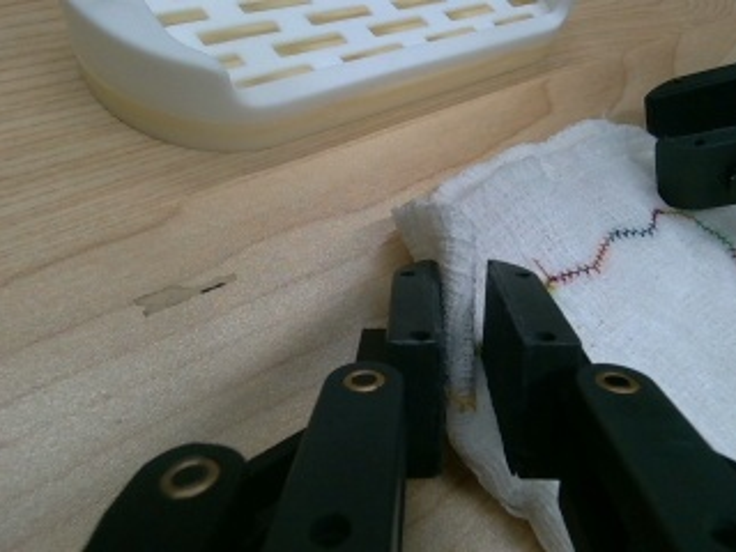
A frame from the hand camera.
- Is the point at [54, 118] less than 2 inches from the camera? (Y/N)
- N.
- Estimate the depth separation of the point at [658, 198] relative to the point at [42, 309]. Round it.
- 2 inches.
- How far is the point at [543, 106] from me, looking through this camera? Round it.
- 7 inches.
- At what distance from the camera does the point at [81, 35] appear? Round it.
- 4 inches.
